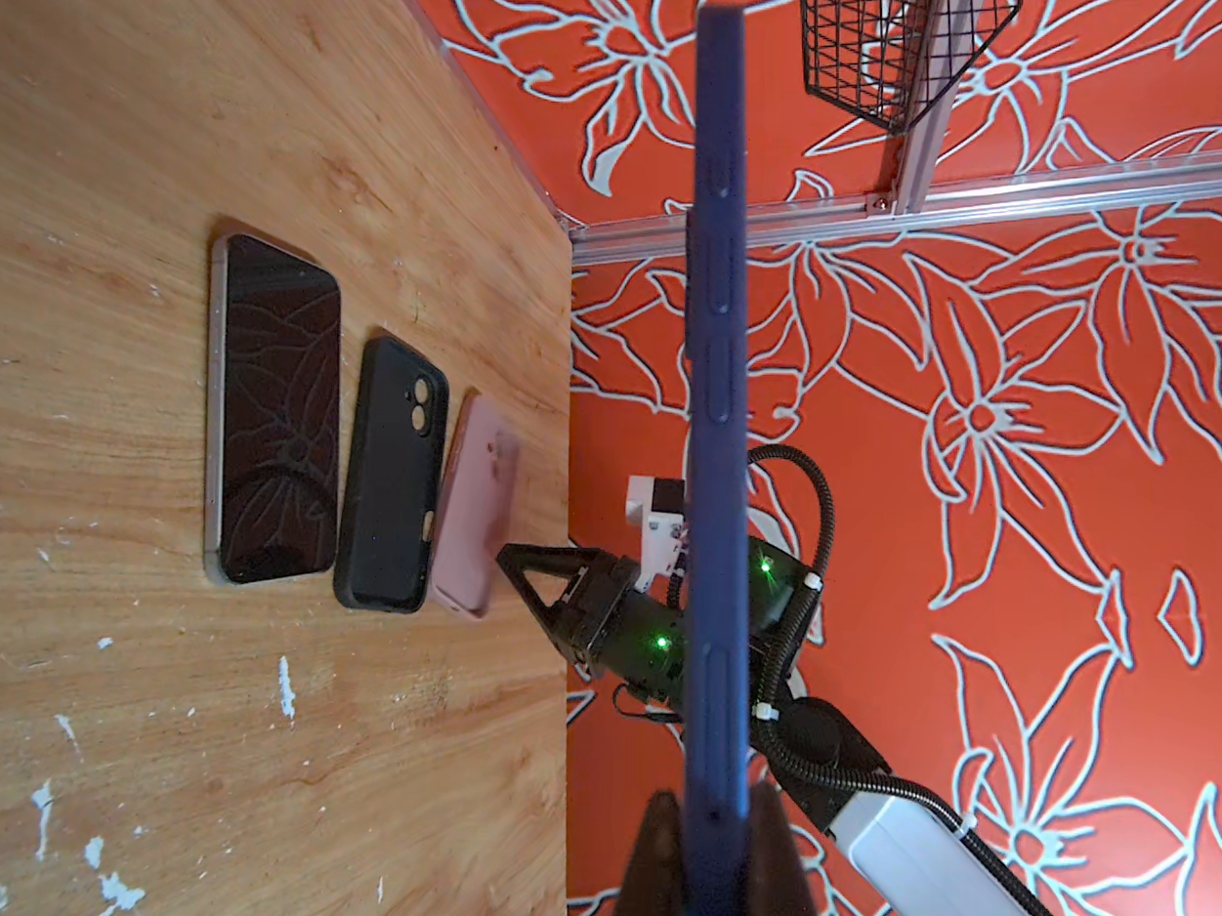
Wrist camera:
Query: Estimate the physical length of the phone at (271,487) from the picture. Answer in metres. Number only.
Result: 0.146
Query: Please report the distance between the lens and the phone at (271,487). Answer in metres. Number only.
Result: 0.303
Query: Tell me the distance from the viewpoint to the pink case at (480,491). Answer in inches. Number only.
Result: 19.9
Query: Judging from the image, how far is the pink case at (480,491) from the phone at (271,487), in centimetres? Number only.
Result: 20.5
